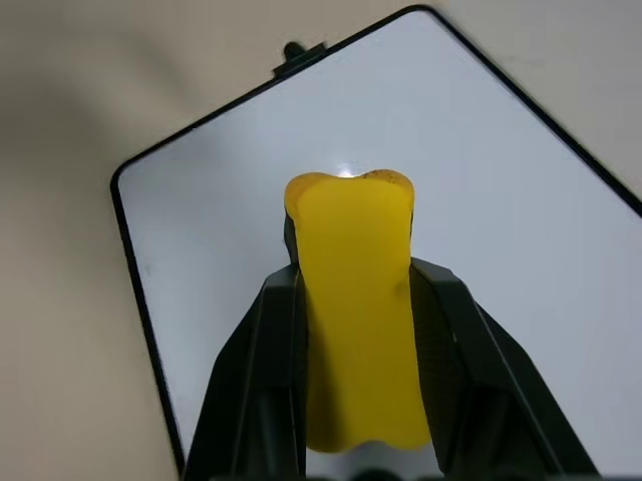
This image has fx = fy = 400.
Estimate the camera's range to the spot at (502, 82). Answer in a sentence. Answer: The estimated depth of the spot at (502, 82) from the camera is 179 mm.
Estimate the camera's range to the spot at (184, 285). Answer in a sentence. Answer: The estimated depth of the spot at (184, 285) from the camera is 173 mm.
Estimate the camera's range to the spot at (526, 61). Answer in a sentence. Answer: The estimated depth of the spot at (526, 61) from the camera is 184 mm.
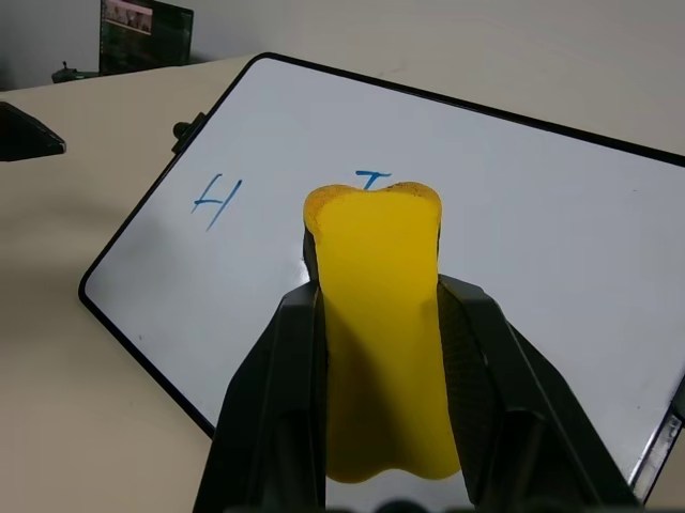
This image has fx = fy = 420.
Estimate the camera's range to the spot at (337, 342). Answer in a sentence. Answer: The estimated depth of the spot at (337, 342) from the camera is 91 mm.
Estimate the camera's range to the spot at (666, 276). Answer in a sentence. Answer: The estimated depth of the spot at (666, 276) from the camera is 155 mm.
Estimate the camera's range to the spot at (162, 205). Answer in a sentence. Answer: The estimated depth of the spot at (162, 205) from the camera is 259 mm.
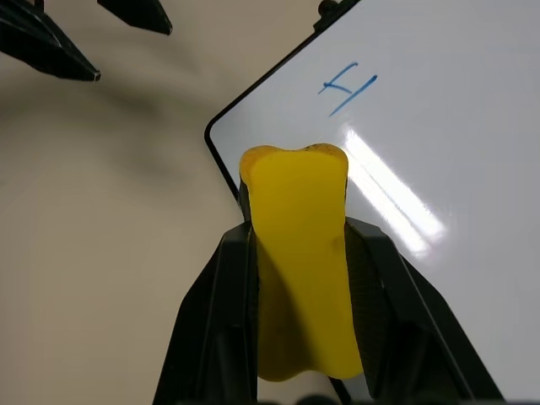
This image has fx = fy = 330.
Estimate the camera's range to the spot at (369, 386). Answer in a sentence. Answer: The estimated depth of the spot at (369, 386) from the camera is 76 mm.
Estimate the camera's range to the spot at (436, 211). Answer in a sentence. Answer: The estimated depth of the spot at (436, 211) from the camera is 156 mm.
Estimate the camera's range to the spot at (409, 146). Answer in a sentence. Answer: The estimated depth of the spot at (409, 146) from the camera is 171 mm.
